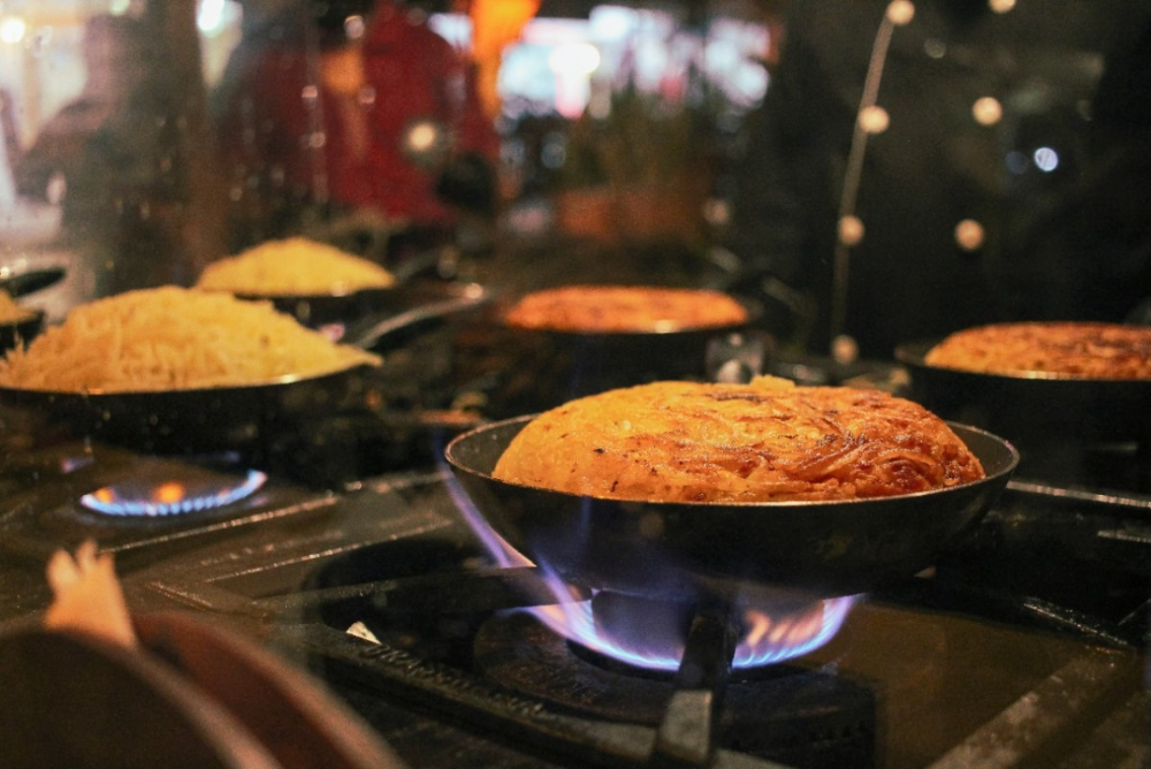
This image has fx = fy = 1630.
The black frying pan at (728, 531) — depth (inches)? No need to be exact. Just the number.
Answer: 28
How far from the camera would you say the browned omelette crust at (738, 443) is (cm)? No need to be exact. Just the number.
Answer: 77
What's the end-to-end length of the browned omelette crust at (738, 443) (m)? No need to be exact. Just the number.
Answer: 0.22
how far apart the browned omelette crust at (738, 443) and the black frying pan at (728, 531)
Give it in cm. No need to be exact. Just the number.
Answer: 8
